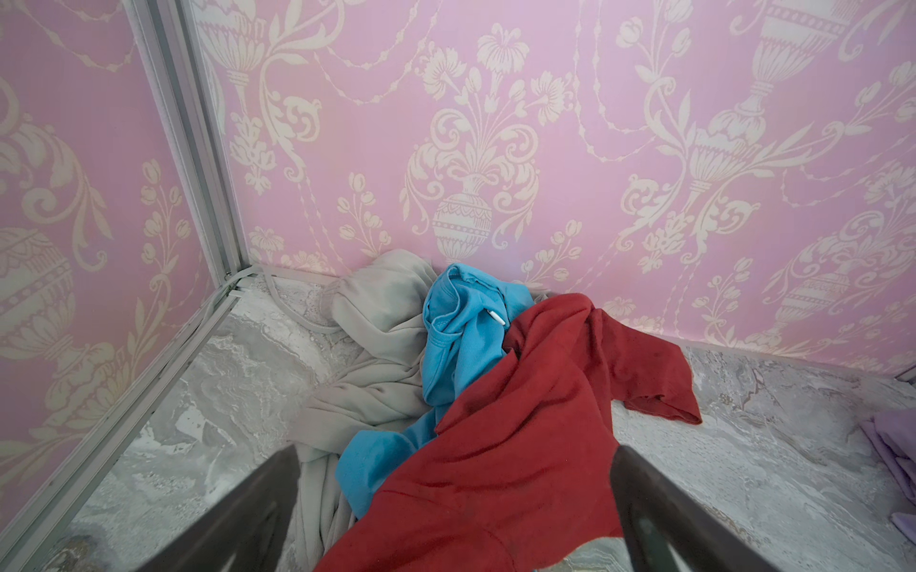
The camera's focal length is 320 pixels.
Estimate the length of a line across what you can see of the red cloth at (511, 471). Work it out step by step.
Actual span ~ 15.8 cm
Endpoints: (444, 417), (594, 538)
Apparent span = sqrt((594 - 444)**2 + (538 - 417)**2) = 193 px
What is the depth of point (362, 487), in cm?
24.1
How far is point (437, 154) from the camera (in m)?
0.393
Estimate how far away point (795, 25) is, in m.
0.309
